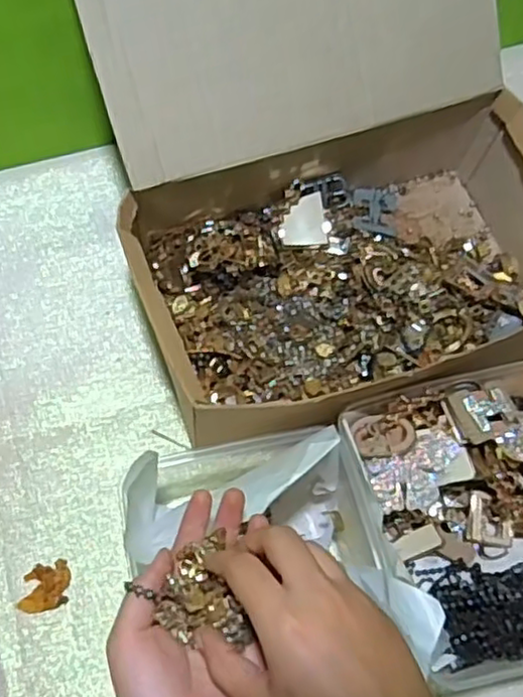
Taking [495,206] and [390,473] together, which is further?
[495,206]

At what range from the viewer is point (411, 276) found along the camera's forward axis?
1.925 feet

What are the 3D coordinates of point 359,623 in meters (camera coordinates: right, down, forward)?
(0.042, 0.121, 0.298)

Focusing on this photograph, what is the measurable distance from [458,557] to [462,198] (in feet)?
1.081

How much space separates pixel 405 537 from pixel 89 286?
33.6 centimetres

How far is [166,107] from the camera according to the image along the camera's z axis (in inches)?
20.08

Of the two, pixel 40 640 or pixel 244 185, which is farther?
pixel 244 185

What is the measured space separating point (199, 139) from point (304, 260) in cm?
14.2

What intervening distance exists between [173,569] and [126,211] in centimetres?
27.4

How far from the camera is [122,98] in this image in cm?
49.7

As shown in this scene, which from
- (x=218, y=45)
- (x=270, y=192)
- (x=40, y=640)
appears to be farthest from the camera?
(x=270, y=192)

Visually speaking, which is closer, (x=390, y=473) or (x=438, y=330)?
(x=390, y=473)

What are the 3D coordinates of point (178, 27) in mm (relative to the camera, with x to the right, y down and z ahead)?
(-61, -234, 505)

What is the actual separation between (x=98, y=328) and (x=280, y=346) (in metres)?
0.159

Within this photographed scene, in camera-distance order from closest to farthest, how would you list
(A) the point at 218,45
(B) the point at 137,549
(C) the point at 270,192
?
(B) the point at 137,549, (A) the point at 218,45, (C) the point at 270,192

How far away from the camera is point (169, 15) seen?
50.2 cm

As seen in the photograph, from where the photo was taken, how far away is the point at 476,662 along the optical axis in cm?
45.2

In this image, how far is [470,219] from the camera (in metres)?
0.640

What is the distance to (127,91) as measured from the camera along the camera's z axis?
0.498 metres

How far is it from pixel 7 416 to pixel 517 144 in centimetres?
46.6

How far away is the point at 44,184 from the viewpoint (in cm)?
63.4

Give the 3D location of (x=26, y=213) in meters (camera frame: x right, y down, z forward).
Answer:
(-0.219, -0.126, 0.625)

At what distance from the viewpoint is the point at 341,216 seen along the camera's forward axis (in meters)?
0.633
